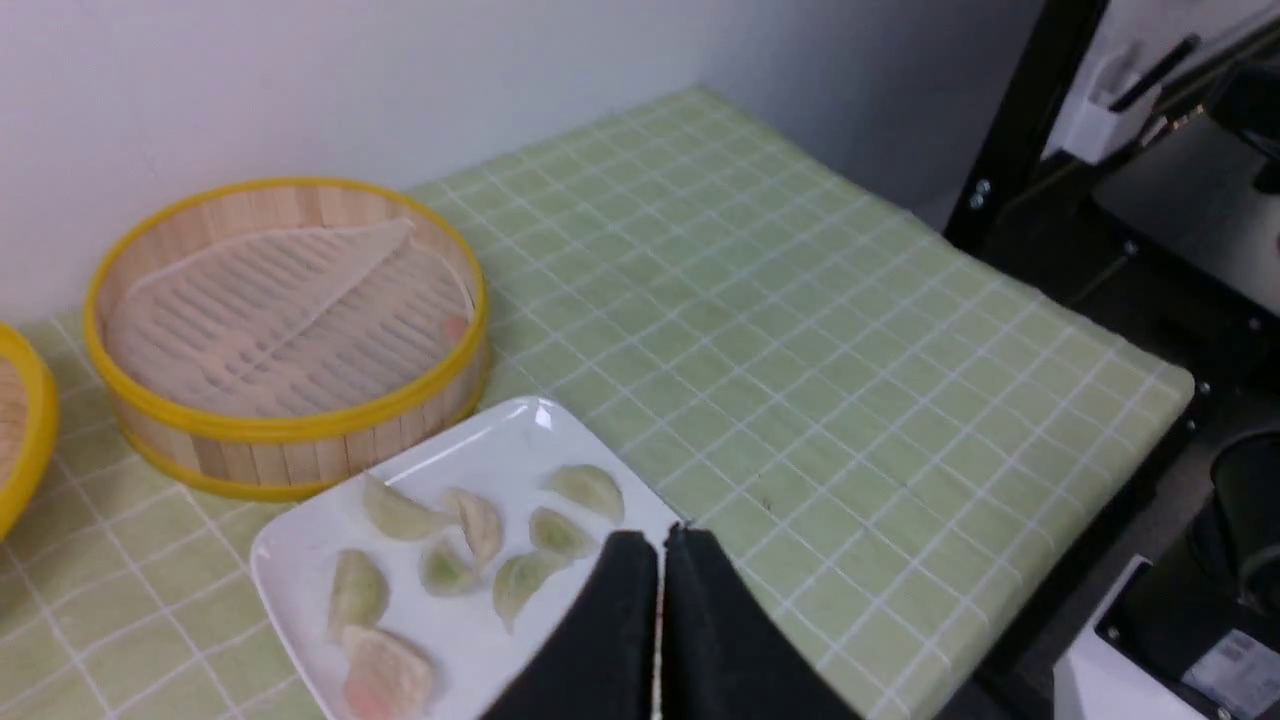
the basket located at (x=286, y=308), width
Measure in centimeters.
26cm.
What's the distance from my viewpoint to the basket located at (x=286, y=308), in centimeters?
67cm.
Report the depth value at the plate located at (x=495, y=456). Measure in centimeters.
62cm.
